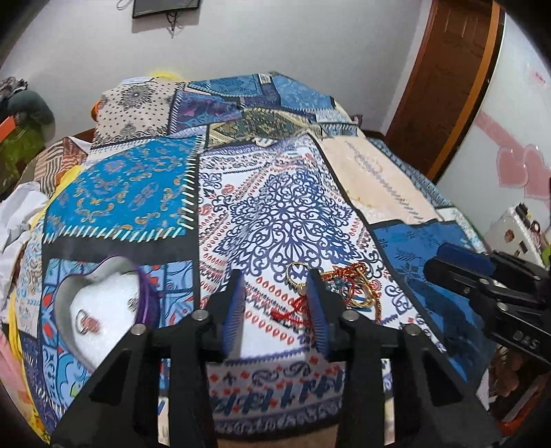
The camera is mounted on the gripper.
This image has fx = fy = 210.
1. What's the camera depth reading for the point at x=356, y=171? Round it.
28 centimetres.
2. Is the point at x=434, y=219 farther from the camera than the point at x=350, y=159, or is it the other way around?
The point at x=350, y=159.
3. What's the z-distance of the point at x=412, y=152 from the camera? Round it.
160 centimetres.
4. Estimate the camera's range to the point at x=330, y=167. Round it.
25 centimetres.
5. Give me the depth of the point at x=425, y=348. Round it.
5 centimetres.
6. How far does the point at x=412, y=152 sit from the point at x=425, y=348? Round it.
208 centimetres.
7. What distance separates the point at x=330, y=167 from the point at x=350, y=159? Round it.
9 centimetres.
